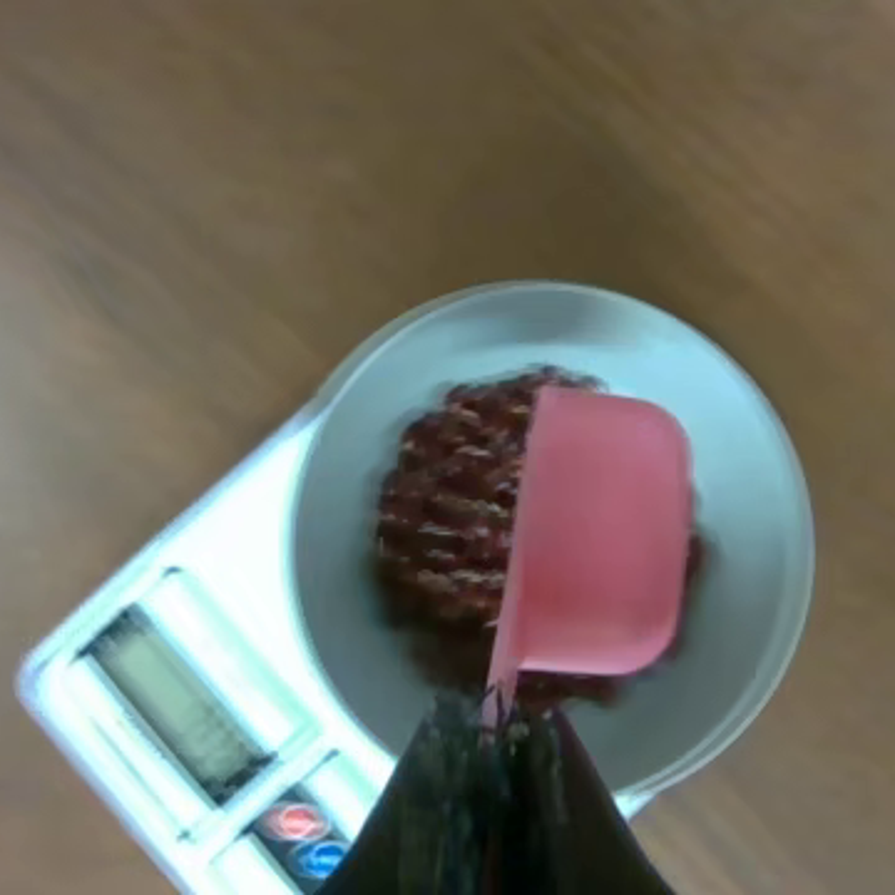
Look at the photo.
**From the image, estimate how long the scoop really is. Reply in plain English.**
I'd put the scoop at 0.040 m.

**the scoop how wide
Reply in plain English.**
Probably around 0.025 m.

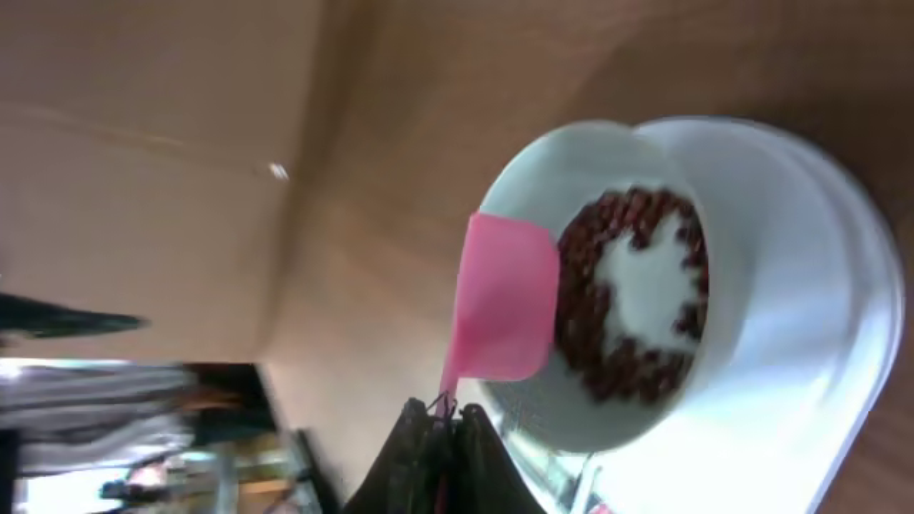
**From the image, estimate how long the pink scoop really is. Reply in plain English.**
I'd put the pink scoop at 0.040 m.

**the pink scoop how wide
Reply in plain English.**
Probably around 0.025 m.

